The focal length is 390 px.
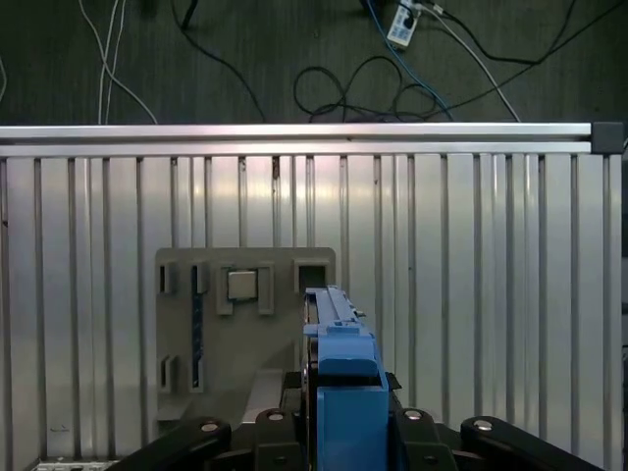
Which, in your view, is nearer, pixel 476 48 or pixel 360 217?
pixel 360 217

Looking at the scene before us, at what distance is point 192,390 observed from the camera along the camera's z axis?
43.0cm

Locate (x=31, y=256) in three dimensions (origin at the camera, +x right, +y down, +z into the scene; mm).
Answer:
(-329, 19, 453)

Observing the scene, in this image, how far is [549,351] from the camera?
0.469 m

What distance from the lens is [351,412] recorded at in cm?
11.2

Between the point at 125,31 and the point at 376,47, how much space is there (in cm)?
84.1

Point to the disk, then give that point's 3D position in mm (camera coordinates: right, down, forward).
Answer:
(343,393), at (9, 44, 112)

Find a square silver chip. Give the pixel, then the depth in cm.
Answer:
(246, 285), 44.4 cm

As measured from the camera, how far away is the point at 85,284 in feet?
1.491

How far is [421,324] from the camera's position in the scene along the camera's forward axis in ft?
1.525

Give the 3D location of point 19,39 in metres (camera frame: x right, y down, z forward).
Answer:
(-0.974, -0.667, 1.283)

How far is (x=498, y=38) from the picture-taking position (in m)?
1.325

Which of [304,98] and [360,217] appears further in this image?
[304,98]

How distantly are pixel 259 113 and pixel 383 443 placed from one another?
1.291 meters

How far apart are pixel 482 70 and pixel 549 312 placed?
112.6 cm

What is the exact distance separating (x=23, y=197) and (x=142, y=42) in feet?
3.457

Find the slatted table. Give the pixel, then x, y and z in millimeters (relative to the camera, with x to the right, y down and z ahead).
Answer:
(491, 295), at (216, 67, 466)

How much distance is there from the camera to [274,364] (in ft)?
1.487

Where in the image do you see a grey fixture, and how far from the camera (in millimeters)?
(246, 335), 451 millimeters

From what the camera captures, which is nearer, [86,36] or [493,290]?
[493,290]

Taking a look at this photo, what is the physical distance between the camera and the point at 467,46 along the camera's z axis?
1.320 meters
